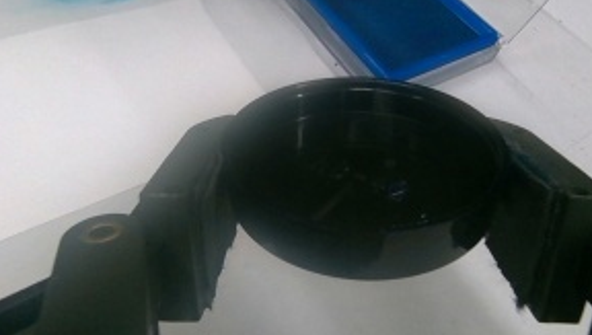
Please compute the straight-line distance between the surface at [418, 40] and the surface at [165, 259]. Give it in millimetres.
It's about 197 millimetres.
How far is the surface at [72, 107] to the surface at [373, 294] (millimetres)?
Looks like 150 millimetres.
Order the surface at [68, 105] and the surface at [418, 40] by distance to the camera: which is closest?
It looks like the surface at [68, 105] is nearer.
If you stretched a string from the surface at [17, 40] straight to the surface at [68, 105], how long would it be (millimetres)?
~51 millimetres
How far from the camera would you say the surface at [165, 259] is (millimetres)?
I'd estimate 74 millimetres.
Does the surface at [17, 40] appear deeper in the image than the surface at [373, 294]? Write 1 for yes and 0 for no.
1
